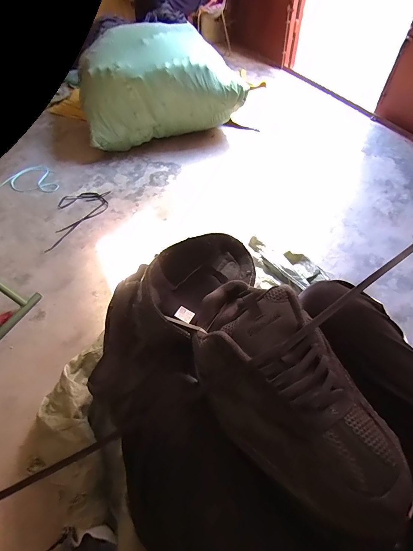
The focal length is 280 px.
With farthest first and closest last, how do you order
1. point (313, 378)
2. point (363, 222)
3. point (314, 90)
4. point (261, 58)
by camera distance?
point (261, 58) > point (314, 90) > point (363, 222) > point (313, 378)

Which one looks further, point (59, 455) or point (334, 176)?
point (334, 176)

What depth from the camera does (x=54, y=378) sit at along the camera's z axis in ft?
2.60

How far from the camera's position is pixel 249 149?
1.47 m

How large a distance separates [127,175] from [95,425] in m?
1.06

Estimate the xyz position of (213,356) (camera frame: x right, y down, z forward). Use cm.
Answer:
(0.7, 8.0, 28.1)

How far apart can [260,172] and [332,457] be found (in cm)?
132.3

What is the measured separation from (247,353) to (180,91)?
1.34 meters

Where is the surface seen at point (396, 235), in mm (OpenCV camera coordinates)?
(665, -141, 993)

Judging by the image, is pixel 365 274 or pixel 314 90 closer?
pixel 365 274

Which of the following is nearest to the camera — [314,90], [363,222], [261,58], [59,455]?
[59,455]

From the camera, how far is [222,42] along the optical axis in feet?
7.32

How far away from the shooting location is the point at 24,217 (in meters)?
1.19

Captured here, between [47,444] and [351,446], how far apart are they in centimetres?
61.7

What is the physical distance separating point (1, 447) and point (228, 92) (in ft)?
4.94

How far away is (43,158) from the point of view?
1.44 meters

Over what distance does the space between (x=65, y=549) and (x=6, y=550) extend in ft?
0.41

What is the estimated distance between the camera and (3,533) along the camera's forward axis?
0.59 metres

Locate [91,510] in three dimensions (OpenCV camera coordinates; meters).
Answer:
(-0.226, 0.461, 0.558)

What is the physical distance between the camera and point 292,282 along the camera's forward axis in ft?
2.88

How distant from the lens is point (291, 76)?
5.891 feet

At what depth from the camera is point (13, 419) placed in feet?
2.40

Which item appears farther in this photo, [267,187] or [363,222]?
[267,187]
